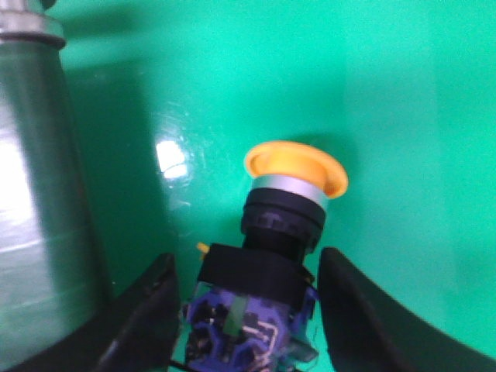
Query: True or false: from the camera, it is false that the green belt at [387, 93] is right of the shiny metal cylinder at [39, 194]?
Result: False.
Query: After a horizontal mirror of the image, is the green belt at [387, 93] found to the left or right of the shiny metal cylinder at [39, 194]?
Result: Left.
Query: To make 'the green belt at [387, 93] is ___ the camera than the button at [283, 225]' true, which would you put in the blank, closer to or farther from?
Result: Farther from.
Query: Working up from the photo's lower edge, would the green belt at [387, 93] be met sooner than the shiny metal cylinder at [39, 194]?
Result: No.
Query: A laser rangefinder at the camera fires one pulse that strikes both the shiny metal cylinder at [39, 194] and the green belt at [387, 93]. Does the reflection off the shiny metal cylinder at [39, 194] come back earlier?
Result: Yes.
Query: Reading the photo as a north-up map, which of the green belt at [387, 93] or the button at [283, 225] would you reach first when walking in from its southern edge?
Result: The button.
